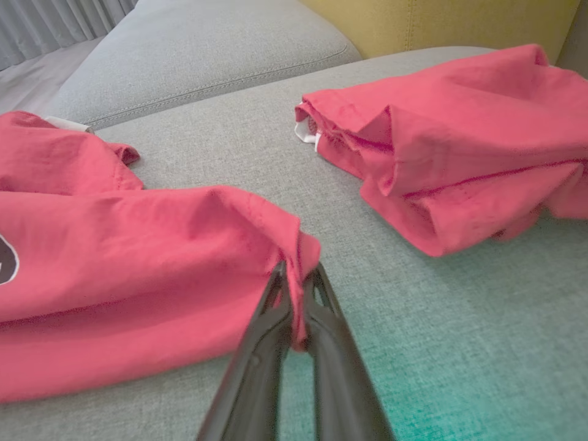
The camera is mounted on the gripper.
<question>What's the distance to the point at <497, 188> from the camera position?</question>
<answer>Approximately 105 mm.</answer>
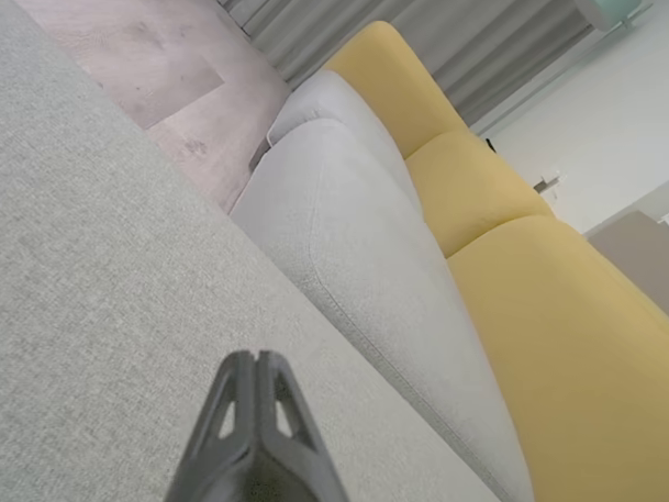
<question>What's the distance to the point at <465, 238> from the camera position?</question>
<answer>Approximately 1800 mm.</answer>
